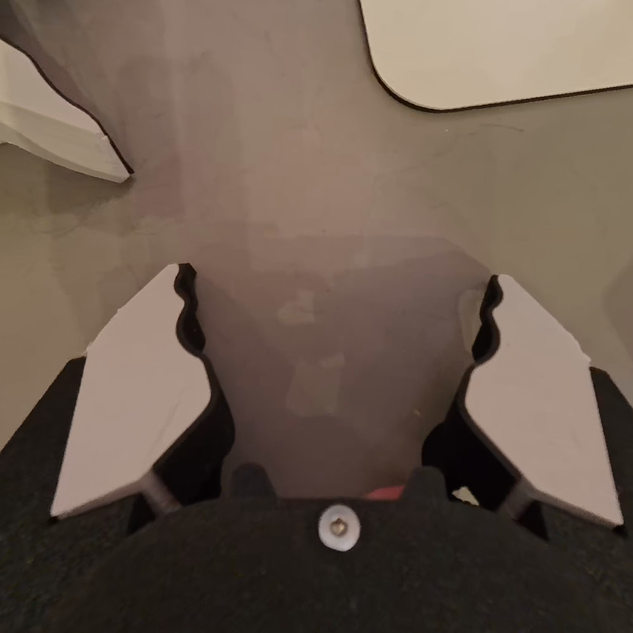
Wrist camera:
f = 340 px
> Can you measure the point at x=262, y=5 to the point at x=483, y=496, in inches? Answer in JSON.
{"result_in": 8.1}
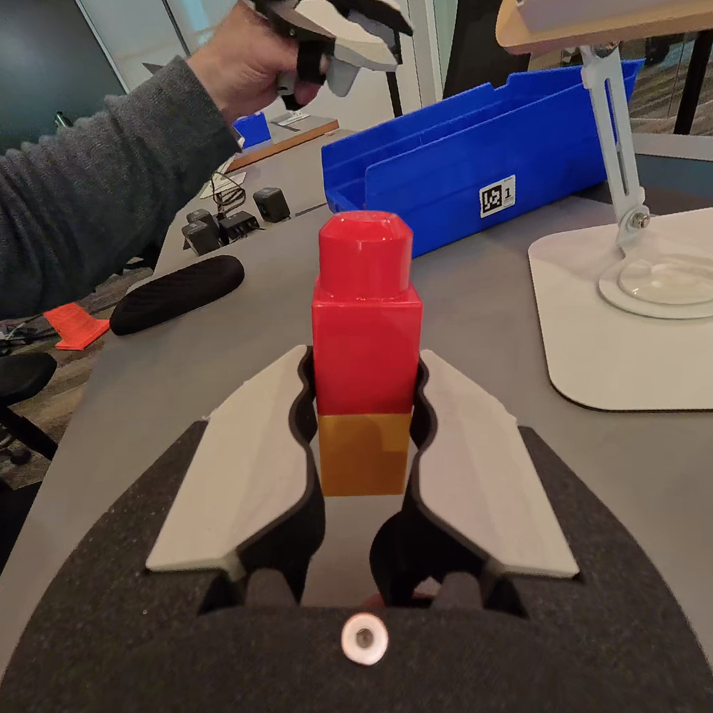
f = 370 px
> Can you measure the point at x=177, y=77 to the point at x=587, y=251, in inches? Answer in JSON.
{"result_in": 16.5}
